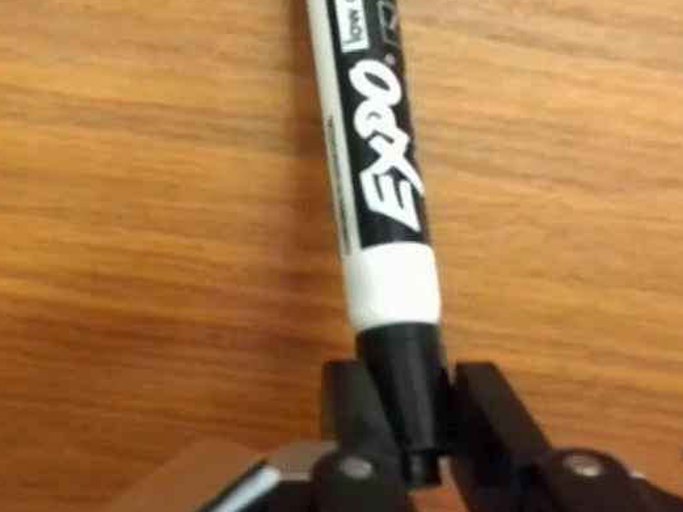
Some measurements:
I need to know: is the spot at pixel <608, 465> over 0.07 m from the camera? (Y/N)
Y
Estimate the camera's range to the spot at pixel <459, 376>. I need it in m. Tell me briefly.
Estimated at 0.163 m.
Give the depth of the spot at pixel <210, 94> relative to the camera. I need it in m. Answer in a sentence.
That's 0.211 m.
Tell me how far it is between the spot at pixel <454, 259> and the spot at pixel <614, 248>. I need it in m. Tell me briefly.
About 0.036 m apart.
